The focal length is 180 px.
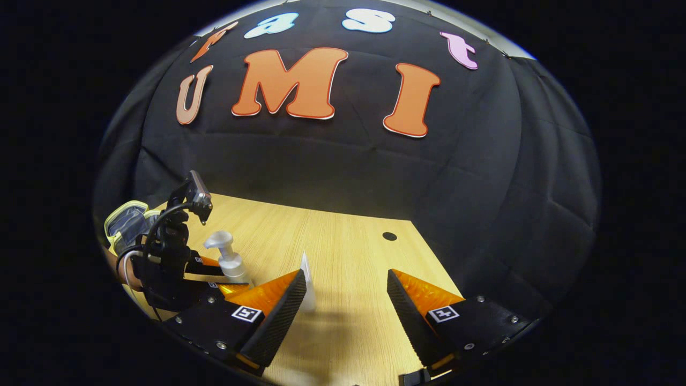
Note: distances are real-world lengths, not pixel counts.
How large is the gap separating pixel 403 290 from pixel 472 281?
796mm

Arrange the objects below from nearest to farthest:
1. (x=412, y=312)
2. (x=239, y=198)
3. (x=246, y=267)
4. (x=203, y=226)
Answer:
(x=412, y=312), (x=246, y=267), (x=203, y=226), (x=239, y=198)

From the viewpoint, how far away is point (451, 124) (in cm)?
44.3

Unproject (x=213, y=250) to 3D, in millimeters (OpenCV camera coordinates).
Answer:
(-347, 156, 330)

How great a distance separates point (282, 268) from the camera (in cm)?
35.4

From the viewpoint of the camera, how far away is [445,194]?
0.60m

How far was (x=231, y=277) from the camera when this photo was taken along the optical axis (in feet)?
0.66

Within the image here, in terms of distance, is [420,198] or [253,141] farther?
[420,198]

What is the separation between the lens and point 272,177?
1.855 feet

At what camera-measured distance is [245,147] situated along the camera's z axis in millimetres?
491

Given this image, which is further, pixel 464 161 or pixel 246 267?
pixel 464 161

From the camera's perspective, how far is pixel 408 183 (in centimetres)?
58.0

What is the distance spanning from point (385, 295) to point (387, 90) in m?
0.62

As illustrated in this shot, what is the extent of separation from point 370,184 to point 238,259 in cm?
48.1

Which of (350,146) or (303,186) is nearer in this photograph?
(350,146)

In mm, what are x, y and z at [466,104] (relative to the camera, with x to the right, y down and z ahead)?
(429, -377, 391)

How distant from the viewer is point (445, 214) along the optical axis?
25.96 inches

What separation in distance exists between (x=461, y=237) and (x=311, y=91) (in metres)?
0.85

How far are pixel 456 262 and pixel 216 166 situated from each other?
1155 mm

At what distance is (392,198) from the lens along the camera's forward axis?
2.036 feet

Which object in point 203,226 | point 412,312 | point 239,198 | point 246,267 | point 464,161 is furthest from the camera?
point 239,198

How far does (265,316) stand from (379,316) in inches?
11.94

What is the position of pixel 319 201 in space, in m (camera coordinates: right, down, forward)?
(-0.093, 0.014, 0.628)
